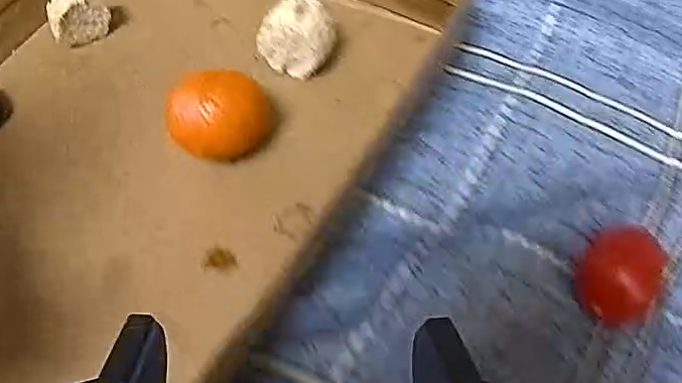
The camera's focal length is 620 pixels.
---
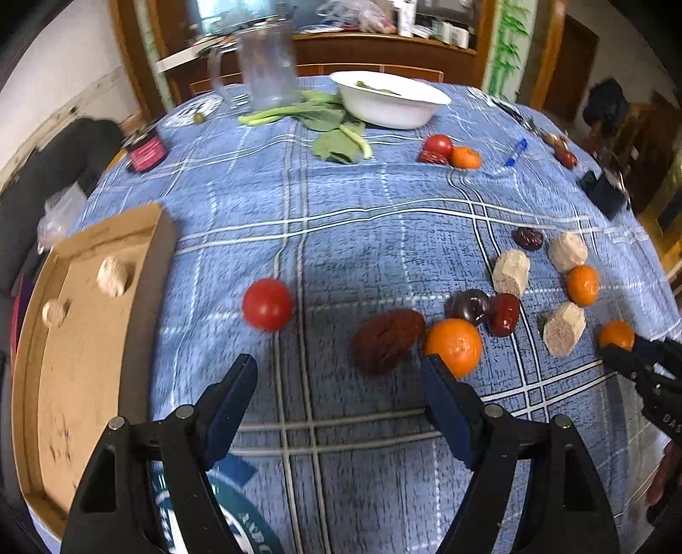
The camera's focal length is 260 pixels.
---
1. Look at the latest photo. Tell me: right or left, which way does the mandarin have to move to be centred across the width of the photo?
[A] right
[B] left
[B] left
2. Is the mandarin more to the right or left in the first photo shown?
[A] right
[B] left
[B] left
